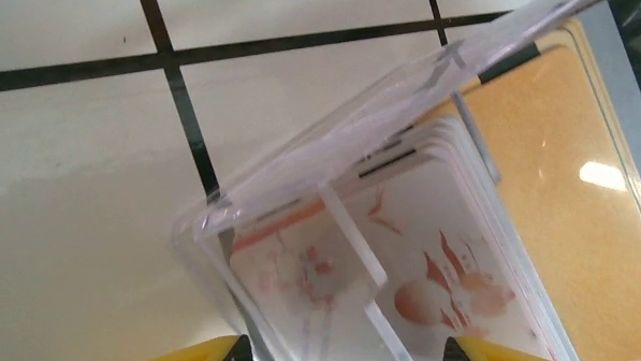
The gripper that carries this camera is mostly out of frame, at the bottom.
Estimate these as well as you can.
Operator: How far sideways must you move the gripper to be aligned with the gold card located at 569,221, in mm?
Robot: Right by 52 millimetres.
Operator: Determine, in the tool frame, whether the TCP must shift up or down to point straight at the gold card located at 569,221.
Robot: Up.
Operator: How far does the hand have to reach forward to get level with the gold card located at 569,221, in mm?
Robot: 18 millimetres.
